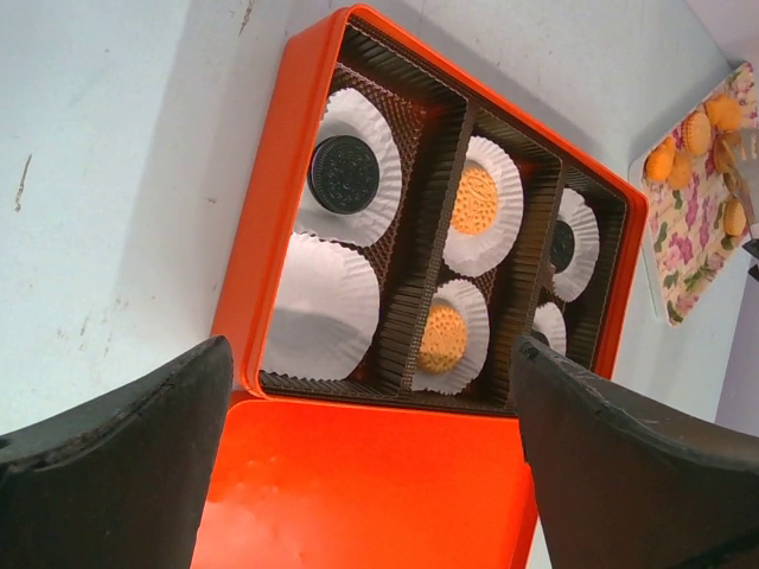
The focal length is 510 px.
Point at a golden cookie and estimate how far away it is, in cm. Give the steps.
Location: (444, 340)
Opposite edges: (436, 372), (452, 308)
Size in pixels = √((452 - 436)² + (372 - 308)²) = 66 px
Real size ≈ 4.7 cm
Distance from the camera = focal length × real size / size in pixels = 510 × 4.7 / 66 = 36.3 cm
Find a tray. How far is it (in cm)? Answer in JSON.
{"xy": [688, 248], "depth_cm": 59.9}
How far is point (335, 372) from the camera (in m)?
0.31
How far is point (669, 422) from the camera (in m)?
0.08
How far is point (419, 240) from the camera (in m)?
0.32
